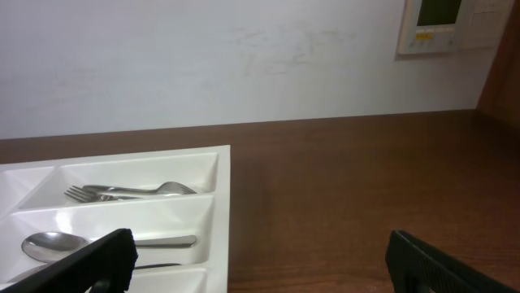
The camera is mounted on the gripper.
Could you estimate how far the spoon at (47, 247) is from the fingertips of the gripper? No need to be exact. 0.32 m
